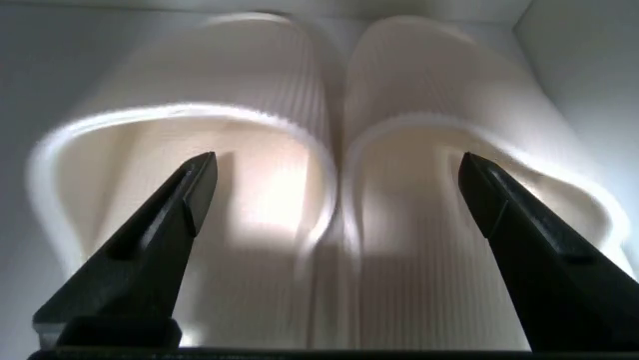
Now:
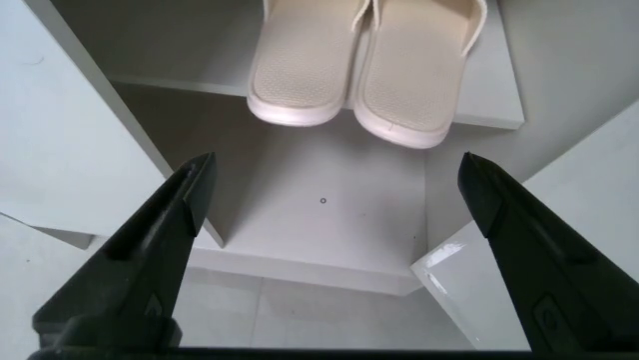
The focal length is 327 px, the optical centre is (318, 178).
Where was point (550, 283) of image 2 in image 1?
on the gripper
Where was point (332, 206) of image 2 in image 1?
out of view
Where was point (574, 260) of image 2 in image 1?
on the gripper
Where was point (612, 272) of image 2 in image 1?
on the gripper
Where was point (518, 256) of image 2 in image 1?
on the gripper
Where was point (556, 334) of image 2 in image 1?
on the gripper
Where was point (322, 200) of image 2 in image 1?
out of view
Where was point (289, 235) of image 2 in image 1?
out of view
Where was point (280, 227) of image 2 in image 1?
out of view
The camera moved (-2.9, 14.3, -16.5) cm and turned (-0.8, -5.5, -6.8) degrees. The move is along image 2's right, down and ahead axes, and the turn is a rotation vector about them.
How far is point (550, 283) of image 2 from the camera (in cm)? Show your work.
Same point in image 1: it moves with the camera, so can't triangulate
Estimated depth ≈ 7.7 cm
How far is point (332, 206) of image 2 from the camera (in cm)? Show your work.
Same point in image 1: out of view, so can't triangulate
Estimated depth ≈ 40.6 cm
